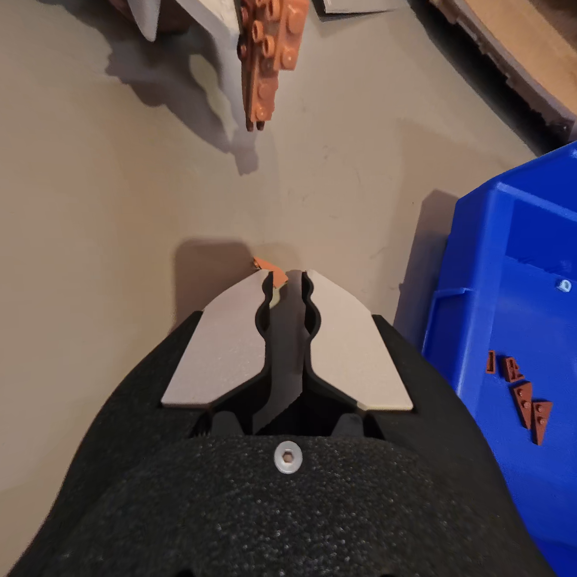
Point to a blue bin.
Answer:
(505,281)

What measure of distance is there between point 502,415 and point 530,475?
0.044 m

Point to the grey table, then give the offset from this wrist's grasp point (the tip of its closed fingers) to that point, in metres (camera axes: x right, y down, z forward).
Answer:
(93, 187), offset (-0.119, -0.054, 0.004)

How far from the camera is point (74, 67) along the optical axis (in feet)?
0.506

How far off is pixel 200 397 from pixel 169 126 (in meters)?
0.174

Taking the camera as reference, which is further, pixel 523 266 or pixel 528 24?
pixel 528 24

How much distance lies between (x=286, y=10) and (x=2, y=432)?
0.225 metres

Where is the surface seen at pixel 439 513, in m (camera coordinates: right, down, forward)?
(0.027, 0.040, 0.043)

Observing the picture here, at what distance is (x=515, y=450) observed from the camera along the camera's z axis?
0.166m

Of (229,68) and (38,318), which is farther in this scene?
(229,68)

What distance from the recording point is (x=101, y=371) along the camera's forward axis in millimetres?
139

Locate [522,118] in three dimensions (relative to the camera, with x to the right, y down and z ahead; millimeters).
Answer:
(193, -140, 200)

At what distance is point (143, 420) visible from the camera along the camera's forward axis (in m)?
0.059

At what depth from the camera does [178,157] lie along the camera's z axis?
0.158 m

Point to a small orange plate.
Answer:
(277, 274)

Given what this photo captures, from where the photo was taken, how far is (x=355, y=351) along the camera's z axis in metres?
0.080

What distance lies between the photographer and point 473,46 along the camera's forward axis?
0.200m

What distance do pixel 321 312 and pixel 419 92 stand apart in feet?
0.682

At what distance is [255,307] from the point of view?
0.097 meters

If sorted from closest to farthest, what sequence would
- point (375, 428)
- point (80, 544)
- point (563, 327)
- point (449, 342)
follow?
point (80, 544)
point (375, 428)
point (449, 342)
point (563, 327)
